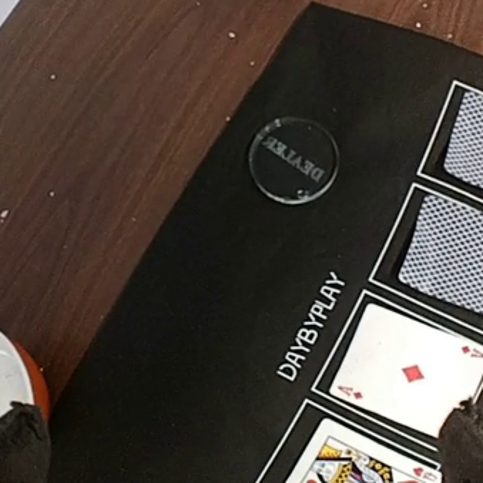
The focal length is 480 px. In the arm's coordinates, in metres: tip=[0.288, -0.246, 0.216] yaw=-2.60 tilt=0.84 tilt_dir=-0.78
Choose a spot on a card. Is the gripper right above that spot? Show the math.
Card: pixel (406, 369)
Going straight down, the gripper lands at: (333, 393)
Offset right in the image ≈ 0.045 m
Offset up in the image ≈ 0.011 m
Image right, in the arm's axes = (cos(yaw), sin(yaw)) = (cos(-2.60), sin(-2.60)) = (-0.857, -0.516)
Image up, in the arm's axes = (-sin(yaw), cos(yaw)) = (0.516, -0.857)
Move = offset right × image right + offset up × image up = 0.045 × (-0.857, -0.516) + 0.011 × (0.516, -0.857) = (-0.033, -0.033) m
Target = tip + move = (0.288, -0.246) + (-0.033, -0.033) = (0.255, -0.279) m
Length of the move = √((-0.033)² + (-0.033)²) = 0.047 m
Lined up (within 0.02 m)? 0.047 ≥ 0.02, so no
